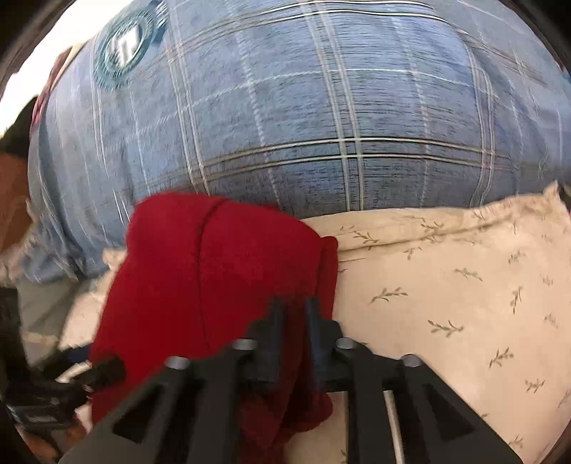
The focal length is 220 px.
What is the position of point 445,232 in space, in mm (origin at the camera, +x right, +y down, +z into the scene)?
(139, -10, 159)

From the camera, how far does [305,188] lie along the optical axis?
0.209m

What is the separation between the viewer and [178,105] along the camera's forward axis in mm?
174

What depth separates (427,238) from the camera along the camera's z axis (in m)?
0.161

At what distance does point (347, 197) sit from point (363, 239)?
0.164ft

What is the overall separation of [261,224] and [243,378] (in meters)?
0.106

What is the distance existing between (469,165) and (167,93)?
32.4 centimetres

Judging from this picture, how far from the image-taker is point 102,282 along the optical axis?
262mm

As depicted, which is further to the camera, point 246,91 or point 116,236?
point 116,236

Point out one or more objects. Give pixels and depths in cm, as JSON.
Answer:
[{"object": "red garment", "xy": [213, 271], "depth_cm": 14.1}, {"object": "cream sheet", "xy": [445, 285], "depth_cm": 12.5}]

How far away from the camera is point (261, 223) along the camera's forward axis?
153mm

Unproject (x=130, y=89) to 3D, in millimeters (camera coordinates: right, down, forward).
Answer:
(-193, -188, 162)

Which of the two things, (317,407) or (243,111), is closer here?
(317,407)

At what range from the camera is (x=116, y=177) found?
0.216 meters

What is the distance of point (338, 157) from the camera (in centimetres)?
18.5

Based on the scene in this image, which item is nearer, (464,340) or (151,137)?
(464,340)

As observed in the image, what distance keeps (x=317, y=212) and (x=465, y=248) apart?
0.151 m

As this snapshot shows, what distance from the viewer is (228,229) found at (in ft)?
0.494
